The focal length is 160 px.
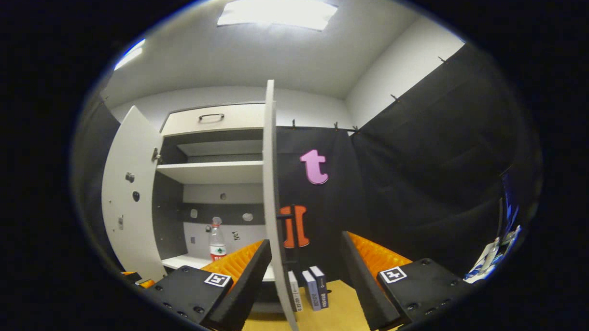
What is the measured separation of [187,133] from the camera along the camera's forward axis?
1.735ft

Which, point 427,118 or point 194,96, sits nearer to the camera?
point 427,118

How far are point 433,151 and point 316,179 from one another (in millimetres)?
827

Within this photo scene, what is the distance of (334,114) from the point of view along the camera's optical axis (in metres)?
2.473

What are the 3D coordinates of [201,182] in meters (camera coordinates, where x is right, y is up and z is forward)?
(-0.474, -0.091, 0.682)

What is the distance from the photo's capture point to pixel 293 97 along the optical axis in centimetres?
244.9

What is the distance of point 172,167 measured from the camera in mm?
465

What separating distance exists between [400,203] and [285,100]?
7.630 ft

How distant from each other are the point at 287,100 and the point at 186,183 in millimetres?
2201

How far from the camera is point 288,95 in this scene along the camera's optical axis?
2.443 meters

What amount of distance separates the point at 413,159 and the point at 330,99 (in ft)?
7.711

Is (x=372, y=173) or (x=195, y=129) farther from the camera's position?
(x=372, y=173)

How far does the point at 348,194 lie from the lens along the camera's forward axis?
1086mm

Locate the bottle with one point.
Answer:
(216,240)

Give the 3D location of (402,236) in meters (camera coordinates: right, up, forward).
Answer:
(0.703, -0.520, 0.730)

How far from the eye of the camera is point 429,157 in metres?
0.651

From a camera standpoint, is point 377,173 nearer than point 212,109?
No

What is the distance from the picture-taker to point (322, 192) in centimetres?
107.1
